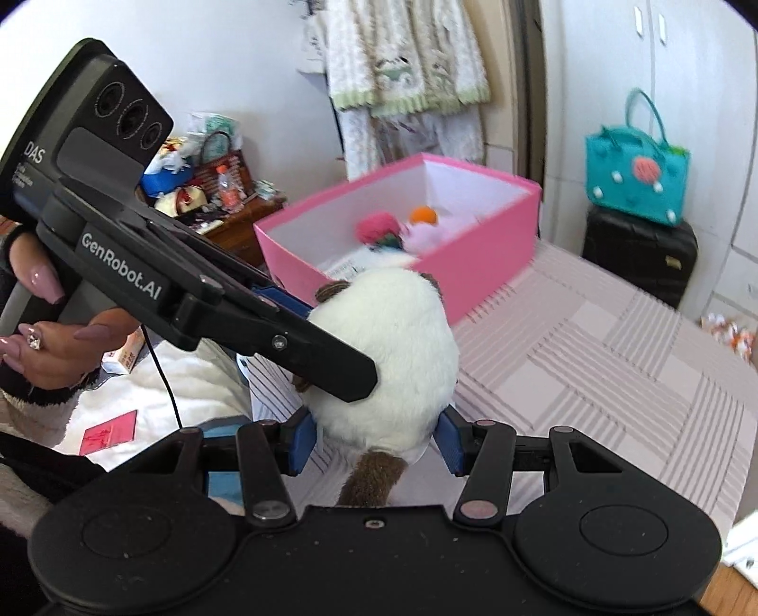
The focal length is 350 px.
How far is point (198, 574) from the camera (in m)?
0.038
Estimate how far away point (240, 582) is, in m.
0.038
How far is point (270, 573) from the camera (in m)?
0.041
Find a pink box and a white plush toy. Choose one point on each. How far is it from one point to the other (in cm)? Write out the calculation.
Pink box: at (311, 231), depth ~ 43.5 cm
White plush toy: at (388, 313), depth ~ 12.8 cm
Difference across the image ~ 14.5 cm
Depth difference = 43.5 - 12.8 = 30.7 cm
Distance = sqrt(difference across the image**2 + depth difference**2) = sqrt(14.5**2 + 30.7**2) = 34.0 cm
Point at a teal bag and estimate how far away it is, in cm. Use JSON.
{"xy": [635, 174], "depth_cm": 64.9}
